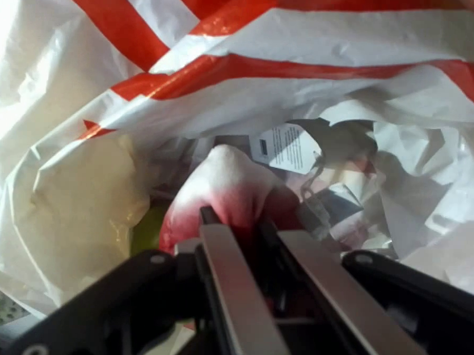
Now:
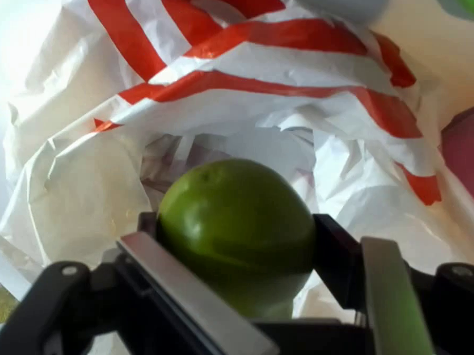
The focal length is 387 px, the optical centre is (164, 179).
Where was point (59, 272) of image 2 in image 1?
on the gripper
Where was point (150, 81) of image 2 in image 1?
[151, 70]
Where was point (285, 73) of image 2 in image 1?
[335, 49]
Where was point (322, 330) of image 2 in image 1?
on the gripper
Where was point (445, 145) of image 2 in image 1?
out of view
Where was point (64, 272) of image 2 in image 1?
on the gripper
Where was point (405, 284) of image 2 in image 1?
on the gripper
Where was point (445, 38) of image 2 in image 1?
out of view
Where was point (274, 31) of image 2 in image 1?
out of view
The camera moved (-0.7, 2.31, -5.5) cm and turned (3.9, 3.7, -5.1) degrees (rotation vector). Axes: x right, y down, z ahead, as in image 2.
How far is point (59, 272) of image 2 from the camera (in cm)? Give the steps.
Same point in image 1: it moves with the camera, so can't triangulate
Estimated depth ≈ 10.6 cm
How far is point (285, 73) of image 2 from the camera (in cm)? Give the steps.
Same point in image 1: (335, 49)
Lens distortion: small
Corrected for the turn = (335, 49) rotated by (-3.9, -3.7, 5.1) degrees = (312, 94)
Shift in x = 312 − 285 = 27 px
Pixels from centre = 312 − 164 = 148 px
Depth = (focal length × move right − pixels from centre × move ahead) ÷ shift = (387 × (-0.7) − 148 × (-5.5)) ÷ 27 = (-270.9 − (-814)) ÷ 27 = 543.1 ÷ 27 = 20.1 cm
